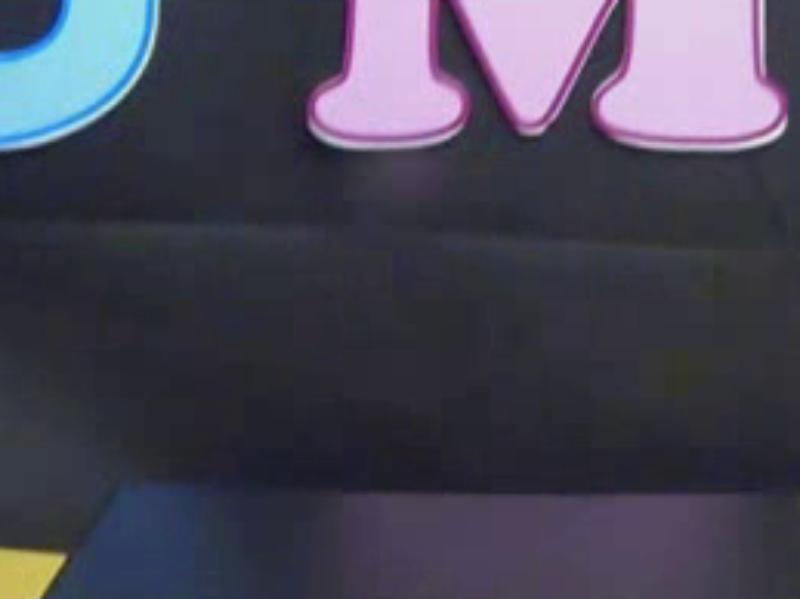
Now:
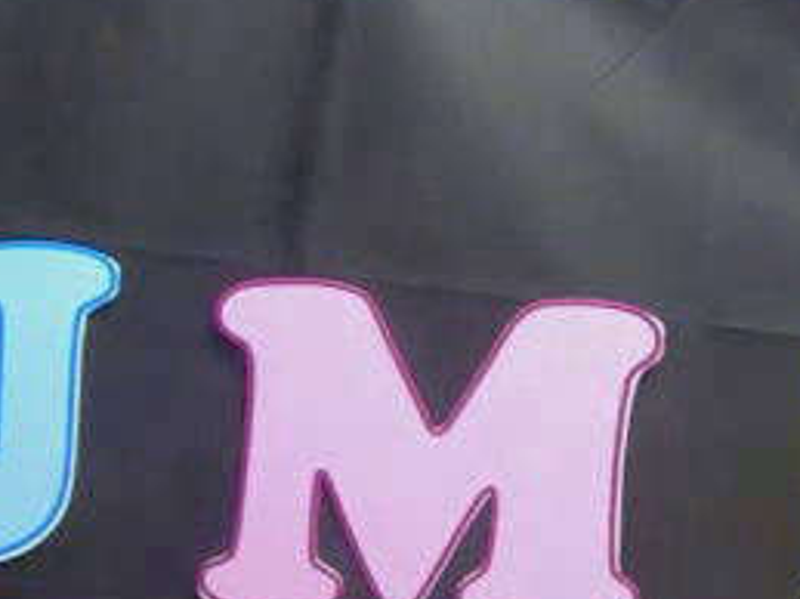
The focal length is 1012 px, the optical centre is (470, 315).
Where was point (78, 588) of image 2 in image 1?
[169, 151]
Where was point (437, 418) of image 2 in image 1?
out of view
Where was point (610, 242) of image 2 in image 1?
out of view
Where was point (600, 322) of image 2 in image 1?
out of view
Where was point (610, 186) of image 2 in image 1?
out of view
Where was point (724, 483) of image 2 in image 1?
out of view
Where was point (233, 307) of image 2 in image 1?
out of view
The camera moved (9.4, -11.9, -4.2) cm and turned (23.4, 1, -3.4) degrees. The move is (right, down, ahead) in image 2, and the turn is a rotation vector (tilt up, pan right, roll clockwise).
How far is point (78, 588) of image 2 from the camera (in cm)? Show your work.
In image 1: (169, 151)
Lens distortion: too large to triangulate
Estimated depth ≈ 78.0 cm
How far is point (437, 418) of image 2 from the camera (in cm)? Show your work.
In image 1: out of view, so can't triangulate
Estimated depth ≈ 82.7 cm
